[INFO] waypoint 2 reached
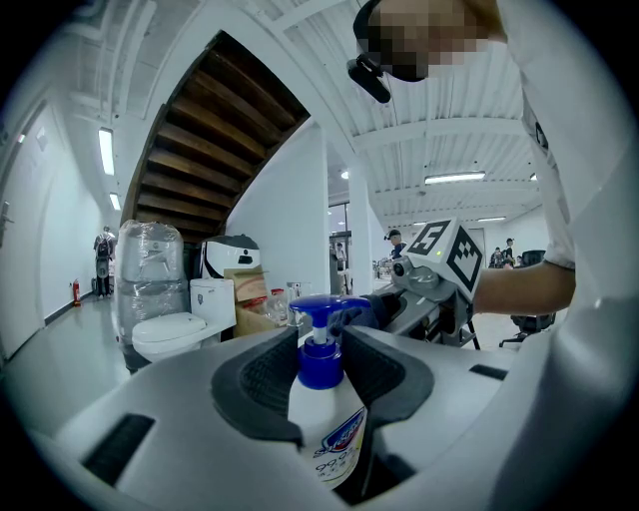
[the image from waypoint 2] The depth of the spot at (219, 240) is 1.23 m.
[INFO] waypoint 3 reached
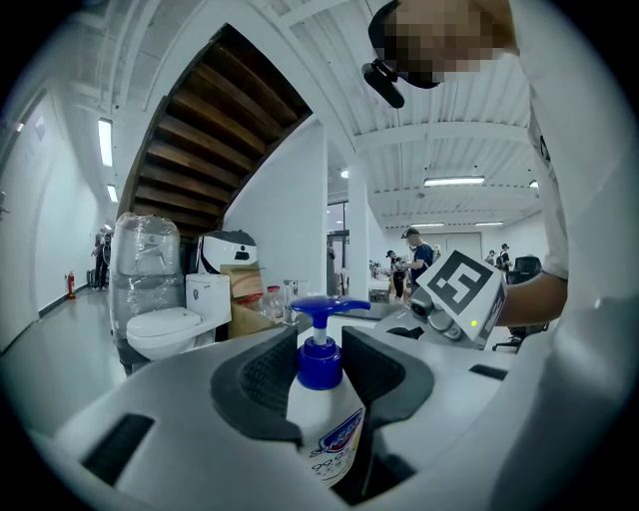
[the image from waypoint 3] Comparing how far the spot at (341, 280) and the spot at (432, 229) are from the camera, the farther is the spot at (432, 229).
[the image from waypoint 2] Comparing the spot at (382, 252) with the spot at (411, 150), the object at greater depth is the spot at (382, 252).
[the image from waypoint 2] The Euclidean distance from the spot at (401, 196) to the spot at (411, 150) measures 1.43 m.
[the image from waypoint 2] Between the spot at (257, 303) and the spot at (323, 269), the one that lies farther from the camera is the spot at (323, 269).
